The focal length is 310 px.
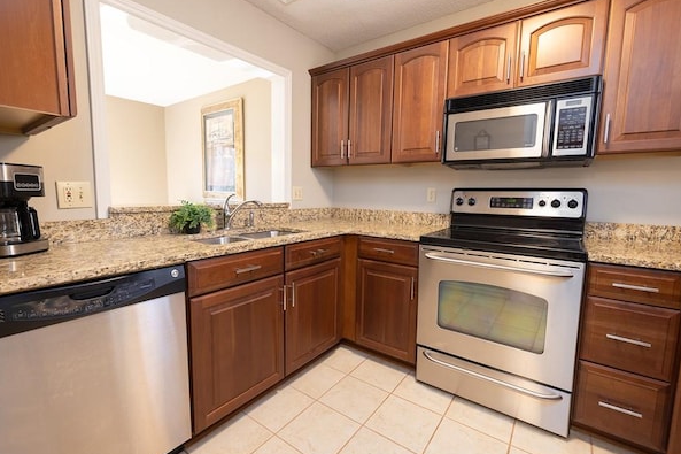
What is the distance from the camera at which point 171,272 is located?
1.21 m

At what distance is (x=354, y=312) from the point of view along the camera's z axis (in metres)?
2.17

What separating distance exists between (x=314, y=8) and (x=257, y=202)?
1.36 metres

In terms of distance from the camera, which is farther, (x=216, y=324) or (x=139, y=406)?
(x=216, y=324)

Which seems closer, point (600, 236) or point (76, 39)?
point (76, 39)

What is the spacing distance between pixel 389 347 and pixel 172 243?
4.69 ft

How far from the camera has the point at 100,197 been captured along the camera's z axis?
1501 mm

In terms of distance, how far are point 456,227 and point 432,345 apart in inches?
32.4

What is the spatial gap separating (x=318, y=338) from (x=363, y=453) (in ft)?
2.39

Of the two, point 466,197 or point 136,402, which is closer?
point 136,402

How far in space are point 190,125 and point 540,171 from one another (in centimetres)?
411

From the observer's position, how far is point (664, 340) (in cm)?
128

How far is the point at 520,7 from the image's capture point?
5.90ft

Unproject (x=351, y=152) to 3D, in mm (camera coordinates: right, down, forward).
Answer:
(86, -570, 2404)

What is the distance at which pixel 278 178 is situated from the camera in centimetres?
253

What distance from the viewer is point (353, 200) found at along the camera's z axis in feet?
9.23

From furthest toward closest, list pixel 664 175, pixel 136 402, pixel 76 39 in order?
pixel 664 175
pixel 76 39
pixel 136 402

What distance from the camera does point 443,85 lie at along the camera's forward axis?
1970mm

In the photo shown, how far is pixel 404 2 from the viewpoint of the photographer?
2049mm

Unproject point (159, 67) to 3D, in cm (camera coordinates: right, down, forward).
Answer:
(-184, -161, 318)

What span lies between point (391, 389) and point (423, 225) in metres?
1.17

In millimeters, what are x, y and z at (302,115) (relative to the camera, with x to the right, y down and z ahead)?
(-309, -903, 2551)

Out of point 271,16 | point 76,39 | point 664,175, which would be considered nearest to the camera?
point 76,39
